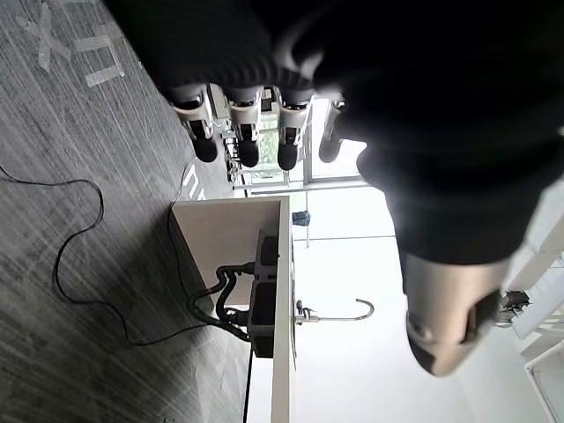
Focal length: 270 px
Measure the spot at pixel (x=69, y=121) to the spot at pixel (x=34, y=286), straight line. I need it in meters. 0.536
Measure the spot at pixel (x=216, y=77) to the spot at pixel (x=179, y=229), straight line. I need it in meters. 1.691
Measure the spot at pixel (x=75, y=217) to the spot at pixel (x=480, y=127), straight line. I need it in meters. 1.135
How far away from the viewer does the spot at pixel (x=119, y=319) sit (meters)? 1.118
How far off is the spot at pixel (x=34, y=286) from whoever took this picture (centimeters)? 77.6
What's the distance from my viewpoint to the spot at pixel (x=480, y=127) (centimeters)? 8.0
